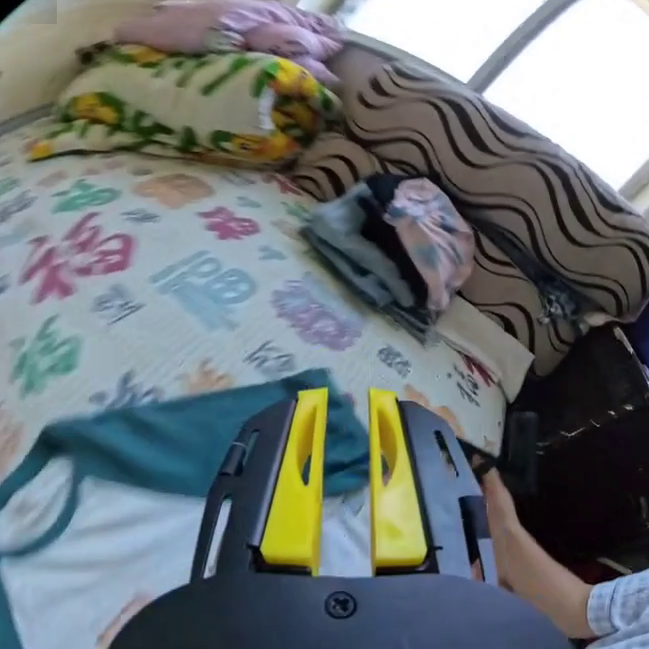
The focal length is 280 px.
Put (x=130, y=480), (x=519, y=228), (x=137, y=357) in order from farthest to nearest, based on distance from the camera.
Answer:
(x=519, y=228), (x=137, y=357), (x=130, y=480)

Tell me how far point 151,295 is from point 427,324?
66.8cm

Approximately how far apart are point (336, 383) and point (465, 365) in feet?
1.582

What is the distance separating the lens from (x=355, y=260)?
0.711 metres

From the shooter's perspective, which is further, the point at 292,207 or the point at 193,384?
the point at 292,207

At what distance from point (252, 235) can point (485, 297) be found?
777 mm

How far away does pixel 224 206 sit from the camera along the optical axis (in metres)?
0.728

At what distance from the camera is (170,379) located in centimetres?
38.4

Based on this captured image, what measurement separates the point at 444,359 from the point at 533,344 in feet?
1.547

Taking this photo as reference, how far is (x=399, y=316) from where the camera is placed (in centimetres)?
73.7

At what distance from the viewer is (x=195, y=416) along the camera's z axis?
1.123 feet

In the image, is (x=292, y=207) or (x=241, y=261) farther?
(x=292, y=207)

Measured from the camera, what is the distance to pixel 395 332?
2.292 ft

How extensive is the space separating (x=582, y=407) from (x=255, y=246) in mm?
1083

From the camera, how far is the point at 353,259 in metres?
0.712

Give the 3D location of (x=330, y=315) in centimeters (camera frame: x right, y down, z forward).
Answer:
(1.4, -2.1, 62.6)

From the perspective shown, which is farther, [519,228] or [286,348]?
[519,228]

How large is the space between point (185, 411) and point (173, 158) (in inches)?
34.58

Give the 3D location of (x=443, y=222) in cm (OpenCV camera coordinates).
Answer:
(31.5, -29.1, 70.8)

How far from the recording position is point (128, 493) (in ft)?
0.745

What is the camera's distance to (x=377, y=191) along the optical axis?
0.693m

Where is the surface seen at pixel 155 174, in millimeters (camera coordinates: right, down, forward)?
(-499, -465, 704)

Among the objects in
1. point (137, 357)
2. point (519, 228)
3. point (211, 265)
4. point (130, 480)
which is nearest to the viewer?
point (130, 480)
